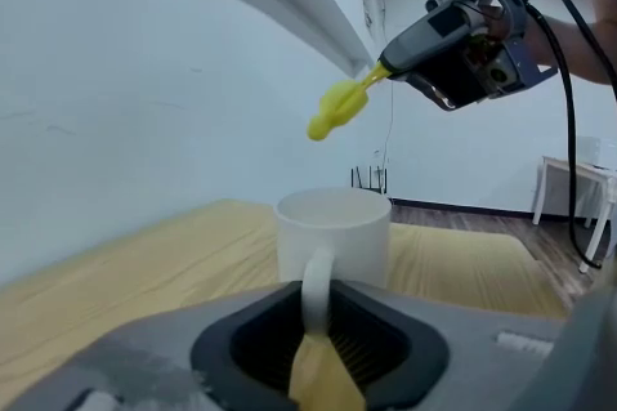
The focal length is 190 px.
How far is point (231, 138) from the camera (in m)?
0.499
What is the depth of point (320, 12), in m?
0.724
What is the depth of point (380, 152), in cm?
198.7
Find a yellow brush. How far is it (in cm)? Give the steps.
Location: (345, 98)
Endpoints: (331, 86), (357, 112)
Size in the image = √((357 - 331)² + (112 - 86)²) = 37 px
True size ≈ 2.8 cm
Depth = focal length × true size / size in the image = 190 × 2.8 / 37 = 14.4 cm
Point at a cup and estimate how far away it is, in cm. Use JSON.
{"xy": [327, 251], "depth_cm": 10.4}
